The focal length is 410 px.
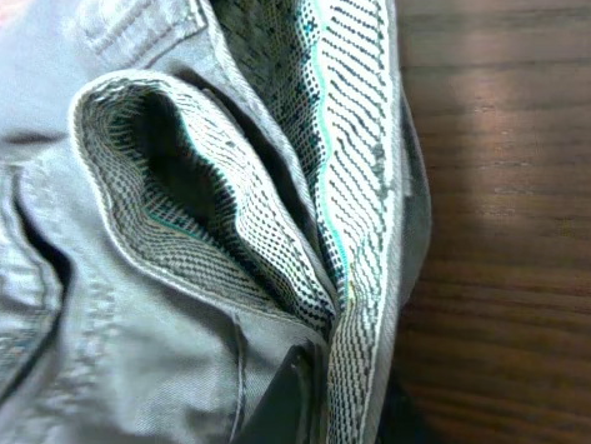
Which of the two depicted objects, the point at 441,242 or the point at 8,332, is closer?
the point at 441,242

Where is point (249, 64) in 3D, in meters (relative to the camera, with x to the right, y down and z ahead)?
(-0.013, -0.045, 0.117)

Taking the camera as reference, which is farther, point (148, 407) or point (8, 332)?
point (8, 332)

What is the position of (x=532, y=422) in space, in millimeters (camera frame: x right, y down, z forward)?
(55, 46, 87)

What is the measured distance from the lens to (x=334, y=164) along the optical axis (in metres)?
0.090

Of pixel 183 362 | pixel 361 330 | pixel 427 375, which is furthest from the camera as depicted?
pixel 183 362

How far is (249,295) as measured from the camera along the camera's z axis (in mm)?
111

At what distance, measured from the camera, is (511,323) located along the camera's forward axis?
3.73 inches

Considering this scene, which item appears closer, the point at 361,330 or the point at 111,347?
the point at 361,330

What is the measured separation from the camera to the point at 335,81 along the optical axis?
0.300ft

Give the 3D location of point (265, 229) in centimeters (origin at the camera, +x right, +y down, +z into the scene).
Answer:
(-0.7, 0.2, 10.8)

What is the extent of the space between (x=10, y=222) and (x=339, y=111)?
7.27 inches

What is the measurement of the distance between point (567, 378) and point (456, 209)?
0.049 metres

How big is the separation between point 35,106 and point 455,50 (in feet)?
0.607

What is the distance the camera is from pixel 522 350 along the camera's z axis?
9.2 centimetres

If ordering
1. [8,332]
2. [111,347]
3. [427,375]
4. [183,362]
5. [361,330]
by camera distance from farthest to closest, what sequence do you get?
1. [8,332]
2. [111,347]
3. [183,362]
4. [427,375]
5. [361,330]

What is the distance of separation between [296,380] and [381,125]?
0.053 meters

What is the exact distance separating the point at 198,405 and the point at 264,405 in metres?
0.075

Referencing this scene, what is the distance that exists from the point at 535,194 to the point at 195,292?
0.095 m

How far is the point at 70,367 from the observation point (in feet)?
0.568

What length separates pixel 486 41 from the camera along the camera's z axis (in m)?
0.117

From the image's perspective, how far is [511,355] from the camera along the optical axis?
0.305ft

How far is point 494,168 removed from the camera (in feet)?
0.349
